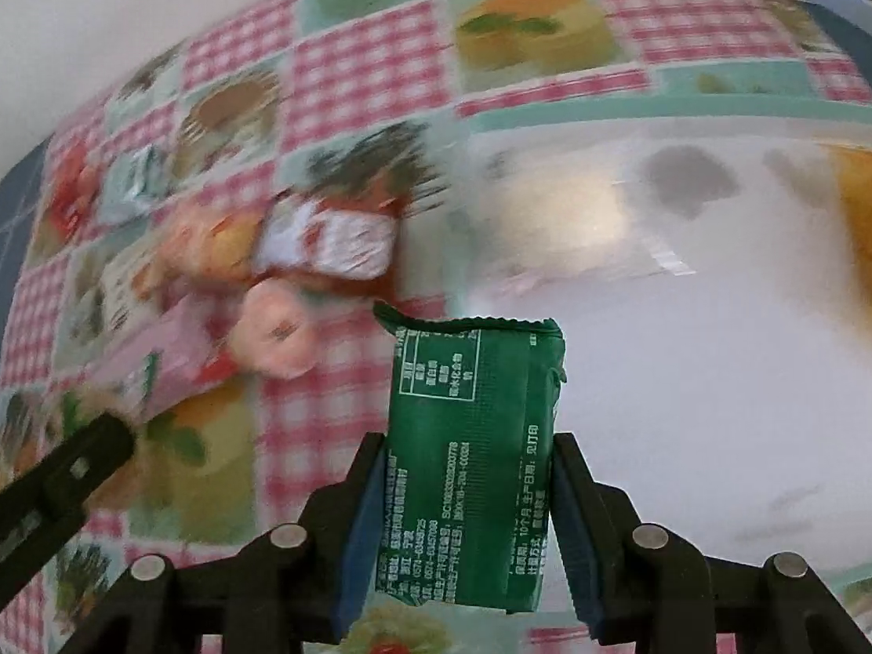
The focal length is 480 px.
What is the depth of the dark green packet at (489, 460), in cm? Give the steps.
Physical size ≈ 3.7 cm
Opposite edges: (388, 452), (550, 465)
Size in the image = sqrt((550 - 388)^2 + (465 - 452)^2) = 163 px
Depth = focal length * physical size / size in the image = 480 * 3.7 / 163 = 10.9 cm
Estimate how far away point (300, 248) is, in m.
0.216
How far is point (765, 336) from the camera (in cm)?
18.4
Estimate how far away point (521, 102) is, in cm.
26.1
